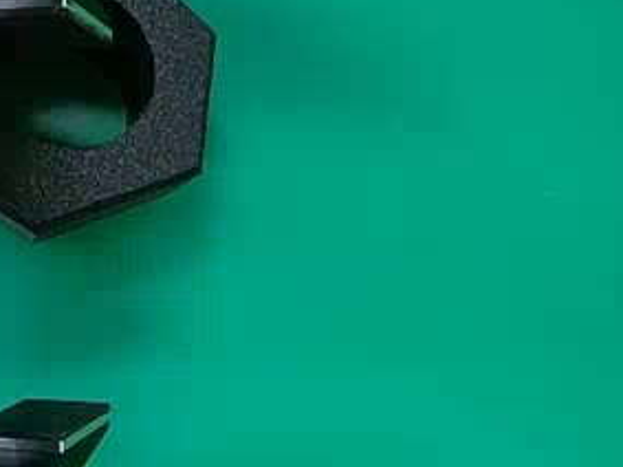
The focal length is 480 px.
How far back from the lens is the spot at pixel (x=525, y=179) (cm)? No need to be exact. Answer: 38cm
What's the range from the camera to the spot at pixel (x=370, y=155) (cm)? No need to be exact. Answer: 33cm
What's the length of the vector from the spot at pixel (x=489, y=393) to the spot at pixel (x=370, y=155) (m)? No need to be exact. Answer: 0.20m
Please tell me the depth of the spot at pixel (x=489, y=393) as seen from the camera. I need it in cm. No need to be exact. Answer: 35cm
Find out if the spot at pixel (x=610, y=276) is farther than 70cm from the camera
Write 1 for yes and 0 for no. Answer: 0
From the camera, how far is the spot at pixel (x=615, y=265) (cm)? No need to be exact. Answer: 41cm
